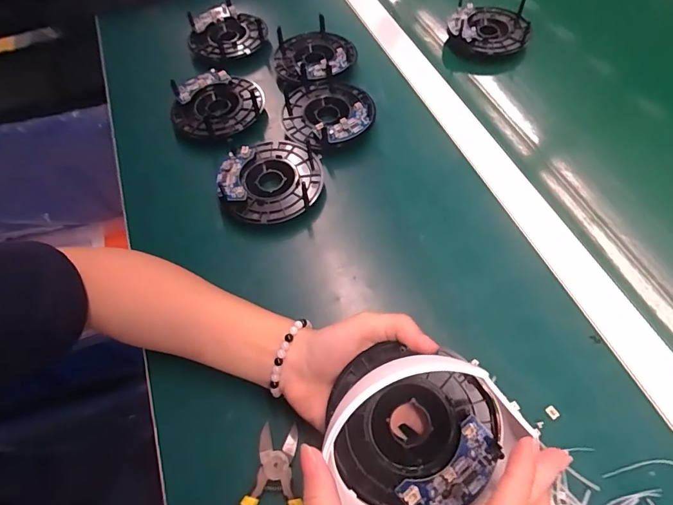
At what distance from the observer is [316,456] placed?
0.206 meters

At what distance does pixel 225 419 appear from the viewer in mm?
311

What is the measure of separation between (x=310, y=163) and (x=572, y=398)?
0.304m

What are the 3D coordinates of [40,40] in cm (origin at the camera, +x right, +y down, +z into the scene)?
(-92.8, -66.5, 128.9)

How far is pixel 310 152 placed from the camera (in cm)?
42.1

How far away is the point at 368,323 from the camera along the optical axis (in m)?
0.257

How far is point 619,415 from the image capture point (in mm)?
299

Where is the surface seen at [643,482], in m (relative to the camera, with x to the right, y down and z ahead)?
(0.204, 0.153, 0.275)

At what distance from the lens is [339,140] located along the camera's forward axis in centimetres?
42.5

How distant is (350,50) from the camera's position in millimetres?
495

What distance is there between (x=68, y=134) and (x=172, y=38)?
27.7cm

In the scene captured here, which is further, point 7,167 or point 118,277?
point 7,167

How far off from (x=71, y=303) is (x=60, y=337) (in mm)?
27

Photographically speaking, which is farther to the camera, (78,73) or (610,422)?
(78,73)

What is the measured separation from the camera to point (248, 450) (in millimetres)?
299

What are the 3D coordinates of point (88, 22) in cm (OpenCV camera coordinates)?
(-37.2, -34.5, 61.7)

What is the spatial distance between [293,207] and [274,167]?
0.185 feet

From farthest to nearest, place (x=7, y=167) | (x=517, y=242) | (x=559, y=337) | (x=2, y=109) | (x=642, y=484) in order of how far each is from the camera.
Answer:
(x=2, y=109) > (x=7, y=167) > (x=517, y=242) > (x=559, y=337) > (x=642, y=484)

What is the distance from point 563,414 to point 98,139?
2.658 ft

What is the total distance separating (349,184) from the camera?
1.419ft

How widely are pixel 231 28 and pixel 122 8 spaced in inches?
7.69

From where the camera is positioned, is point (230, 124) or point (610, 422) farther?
point (230, 124)

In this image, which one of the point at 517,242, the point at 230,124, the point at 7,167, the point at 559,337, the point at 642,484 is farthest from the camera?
the point at 7,167
